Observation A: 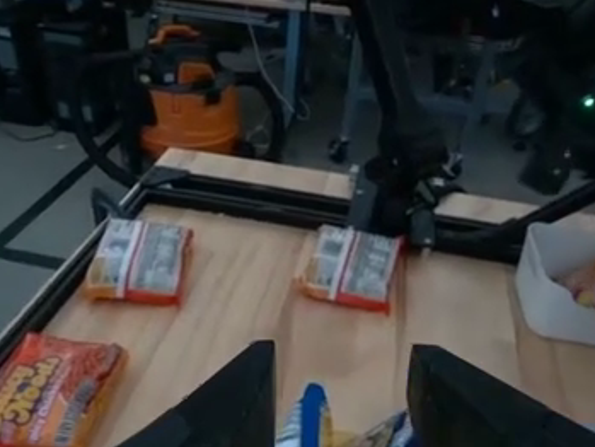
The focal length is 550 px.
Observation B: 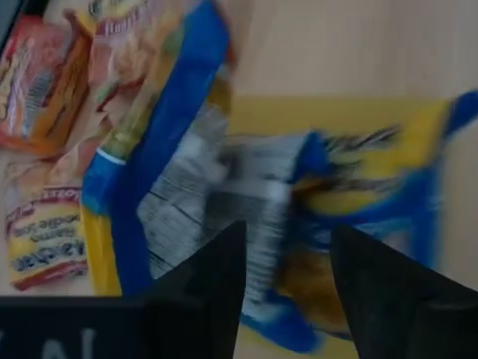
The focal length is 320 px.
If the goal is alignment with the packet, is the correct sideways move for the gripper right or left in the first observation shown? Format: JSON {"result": "left"}
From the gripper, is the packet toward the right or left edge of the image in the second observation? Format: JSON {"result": "left"}
